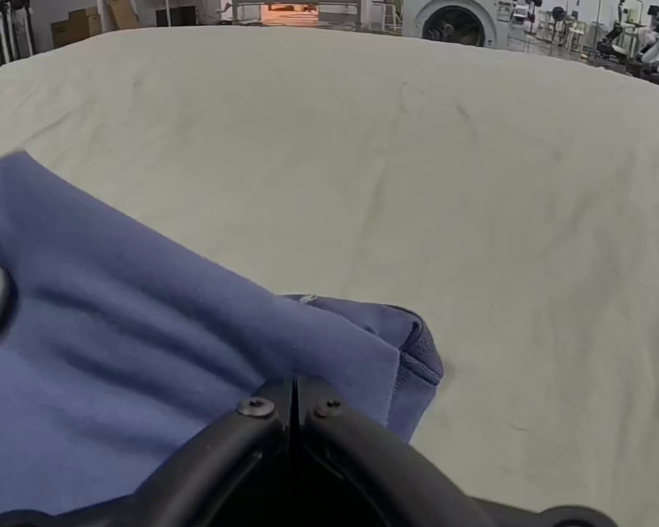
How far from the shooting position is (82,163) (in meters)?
0.26

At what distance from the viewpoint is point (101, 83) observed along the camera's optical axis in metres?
0.43

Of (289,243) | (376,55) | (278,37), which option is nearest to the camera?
(289,243)

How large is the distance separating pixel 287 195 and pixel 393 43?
0.68 meters

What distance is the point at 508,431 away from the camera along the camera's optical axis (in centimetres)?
12.9

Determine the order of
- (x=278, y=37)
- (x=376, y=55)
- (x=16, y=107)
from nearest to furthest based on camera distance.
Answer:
1. (x=16, y=107)
2. (x=376, y=55)
3. (x=278, y=37)

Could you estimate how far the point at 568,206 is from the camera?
0.786 feet

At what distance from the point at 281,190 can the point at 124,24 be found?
5.81m

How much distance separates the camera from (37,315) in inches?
4.99

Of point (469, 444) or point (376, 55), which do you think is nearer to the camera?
point (469, 444)

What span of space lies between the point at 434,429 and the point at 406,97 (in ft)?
1.20

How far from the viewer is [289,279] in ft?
0.59

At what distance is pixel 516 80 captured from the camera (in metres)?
0.52

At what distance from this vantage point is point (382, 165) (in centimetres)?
27.1

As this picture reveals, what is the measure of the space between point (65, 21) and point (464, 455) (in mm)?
6123

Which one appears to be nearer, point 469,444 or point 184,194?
point 469,444

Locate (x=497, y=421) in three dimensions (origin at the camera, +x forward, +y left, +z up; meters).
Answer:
(0.132, -0.063, -0.060)

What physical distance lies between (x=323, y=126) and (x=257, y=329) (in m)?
0.24

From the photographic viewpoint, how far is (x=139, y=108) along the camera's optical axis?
1.152 feet

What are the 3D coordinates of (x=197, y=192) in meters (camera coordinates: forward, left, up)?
(0.233, 0.083, 0.043)

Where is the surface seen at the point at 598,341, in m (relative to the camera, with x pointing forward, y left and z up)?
(0.154, -0.125, -0.040)

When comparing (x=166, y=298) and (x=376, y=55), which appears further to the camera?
(x=376, y=55)

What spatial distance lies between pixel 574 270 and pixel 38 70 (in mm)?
847
